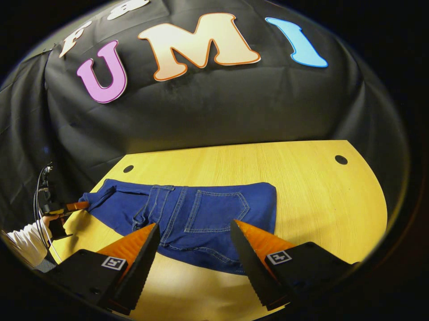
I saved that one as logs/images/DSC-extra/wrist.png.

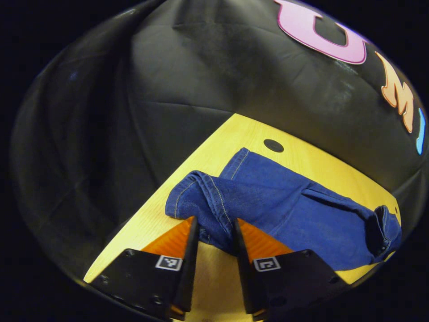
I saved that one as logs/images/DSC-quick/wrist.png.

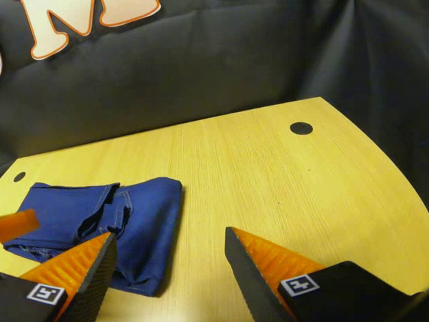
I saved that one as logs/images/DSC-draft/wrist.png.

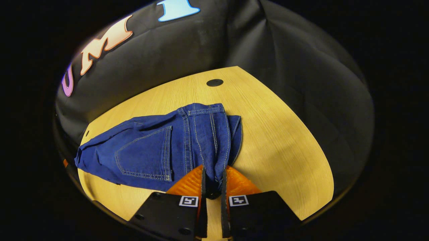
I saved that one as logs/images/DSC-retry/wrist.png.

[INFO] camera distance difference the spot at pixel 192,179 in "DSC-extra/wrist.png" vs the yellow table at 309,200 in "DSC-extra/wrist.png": 17cm
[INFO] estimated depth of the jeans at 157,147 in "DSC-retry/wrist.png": 17cm
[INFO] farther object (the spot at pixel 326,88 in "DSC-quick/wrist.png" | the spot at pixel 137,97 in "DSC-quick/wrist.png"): the spot at pixel 137,97 in "DSC-quick/wrist.png"
